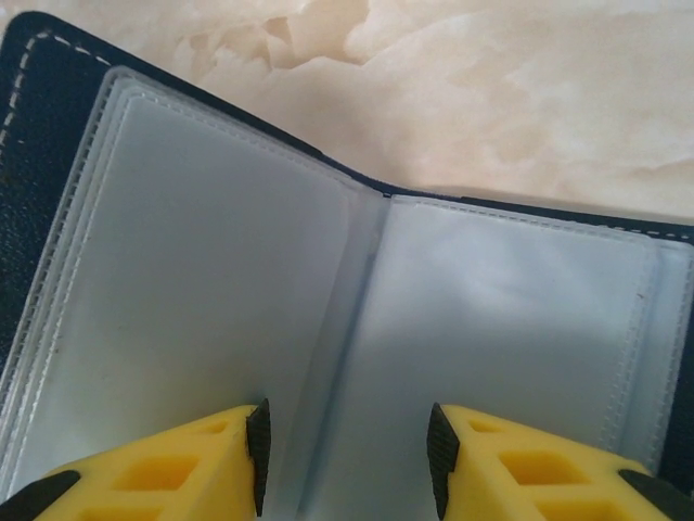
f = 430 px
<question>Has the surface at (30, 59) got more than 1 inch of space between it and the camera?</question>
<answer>Yes.</answer>
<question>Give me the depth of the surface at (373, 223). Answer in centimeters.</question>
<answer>Roughly 11.4 centimeters.</answer>
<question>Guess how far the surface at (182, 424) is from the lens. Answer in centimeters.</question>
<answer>It's 8.1 centimeters away.</answer>
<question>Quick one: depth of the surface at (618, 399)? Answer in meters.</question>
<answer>I'd say 0.087 meters.</answer>
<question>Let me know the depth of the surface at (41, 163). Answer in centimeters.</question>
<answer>It's about 6.9 centimeters away.</answer>
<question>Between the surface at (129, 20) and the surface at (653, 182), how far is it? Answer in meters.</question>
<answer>That's roughly 0.208 meters.</answer>
